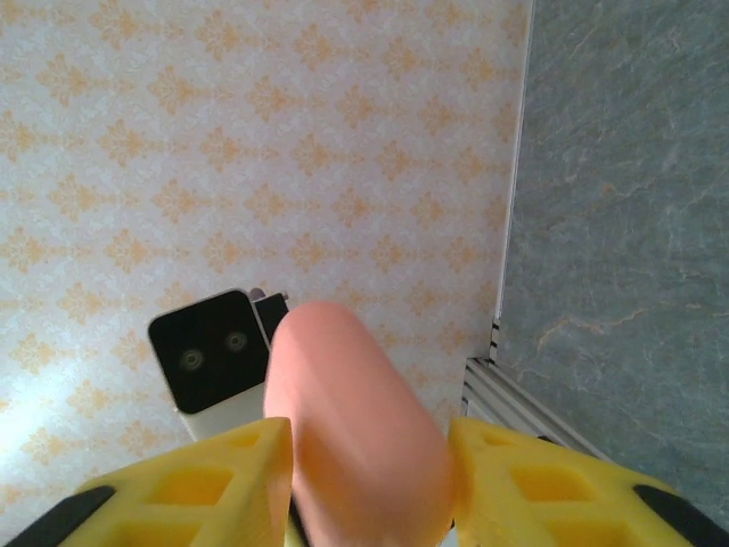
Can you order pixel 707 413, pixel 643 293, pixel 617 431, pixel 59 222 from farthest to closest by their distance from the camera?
pixel 59 222
pixel 617 431
pixel 643 293
pixel 707 413

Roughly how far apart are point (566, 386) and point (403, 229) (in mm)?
319

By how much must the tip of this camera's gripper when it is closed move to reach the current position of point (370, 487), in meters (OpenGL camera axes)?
(0.000, -0.002, 0.017)

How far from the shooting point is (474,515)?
2.90 inches

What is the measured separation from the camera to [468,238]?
2.384 ft

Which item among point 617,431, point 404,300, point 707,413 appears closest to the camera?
point 707,413

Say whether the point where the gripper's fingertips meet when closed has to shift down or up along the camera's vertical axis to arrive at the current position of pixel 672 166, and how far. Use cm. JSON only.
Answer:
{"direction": "up", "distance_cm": 12.6}

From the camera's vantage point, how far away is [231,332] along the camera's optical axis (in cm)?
17.9

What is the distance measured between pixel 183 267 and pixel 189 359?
495mm

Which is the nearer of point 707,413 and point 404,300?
point 707,413

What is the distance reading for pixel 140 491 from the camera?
0.206ft

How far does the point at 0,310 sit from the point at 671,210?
2.576 ft

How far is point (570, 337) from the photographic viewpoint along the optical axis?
521 mm

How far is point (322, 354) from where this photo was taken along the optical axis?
0.095m

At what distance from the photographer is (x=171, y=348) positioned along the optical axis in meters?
0.170

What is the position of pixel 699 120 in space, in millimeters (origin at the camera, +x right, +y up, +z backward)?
(274, 124, -366)

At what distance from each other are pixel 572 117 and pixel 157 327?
0.510 meters

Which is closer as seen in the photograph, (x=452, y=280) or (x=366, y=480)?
(x=366, y=480)

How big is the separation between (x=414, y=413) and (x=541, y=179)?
549mm

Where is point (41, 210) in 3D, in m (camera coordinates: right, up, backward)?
(-0.423, 0.077, -0.569)

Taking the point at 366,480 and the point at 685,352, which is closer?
the point at 366,480

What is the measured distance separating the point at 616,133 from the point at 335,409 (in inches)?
18.81

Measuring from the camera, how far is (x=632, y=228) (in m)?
0.432

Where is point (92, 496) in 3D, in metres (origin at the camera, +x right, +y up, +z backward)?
(-0.038, -0.031, -0.061)

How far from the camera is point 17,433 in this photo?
619mm

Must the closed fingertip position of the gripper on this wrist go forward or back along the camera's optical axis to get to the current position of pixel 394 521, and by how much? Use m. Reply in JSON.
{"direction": "back", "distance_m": 0.017}

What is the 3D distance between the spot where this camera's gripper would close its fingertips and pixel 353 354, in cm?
1.8
